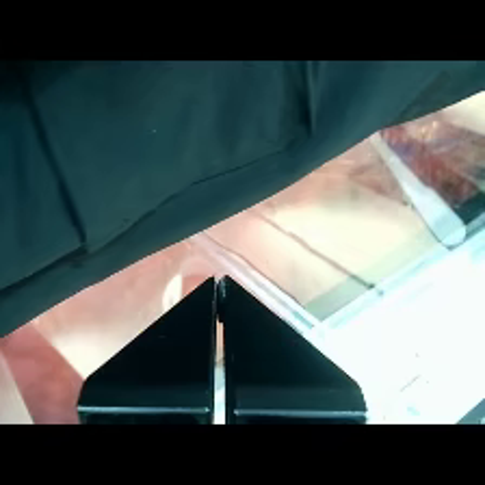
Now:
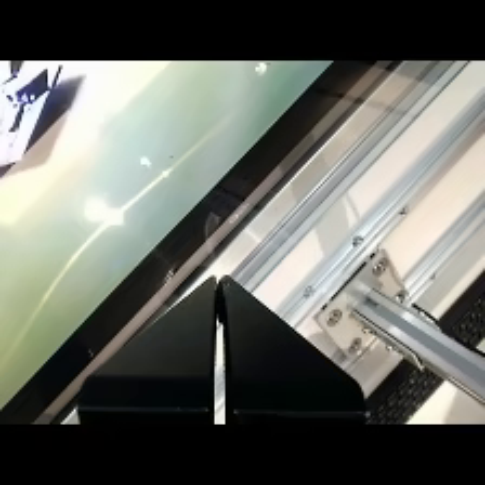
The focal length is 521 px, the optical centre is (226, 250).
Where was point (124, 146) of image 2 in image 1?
[391, 209]
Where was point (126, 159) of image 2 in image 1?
[386, 220]
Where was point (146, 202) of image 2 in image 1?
[375, 262]
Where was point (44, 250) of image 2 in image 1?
[302, 274]
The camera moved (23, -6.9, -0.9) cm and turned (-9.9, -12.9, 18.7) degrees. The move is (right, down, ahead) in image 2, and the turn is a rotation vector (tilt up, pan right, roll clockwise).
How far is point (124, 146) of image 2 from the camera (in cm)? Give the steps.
Match in image 1: (391, 209)
Lens distortion: small
With the camera's turn undone = (391, 209) rotated by (9.9, 12.9, -18.7) degrees = (499, 28)
Disparity in x = 499 - 124 = 375 px
Pixels from centre = 499 - 226 = 273 px
Depth = (focal length * move right - pixels from centre * move ahead) / disparity = (521 * 23 - 273 * (-0.9)) / 375 = (11983 - (-245.7)) / 375 = 12228.7 / 375 = 32.6 cm
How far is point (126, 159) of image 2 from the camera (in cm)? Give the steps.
Match in image 1: (386, 220)
Lens distortion: small
With the camera's turn undone = (386, 220) rotated by (9.9, 12.9, -18.7) degrees = (496, 43)
Disparity in x = 496 - 126 = 370 px
Pixels from centre = 496 - 226 = 270 px
Depth = (focal length * move right - pixels from centre * move ahead) / disparity = (521 * 23 - 270 * (-0.9)) / 370 = (11983 - (-243)) / 370 = 12226 / 370 = 33.0 cm
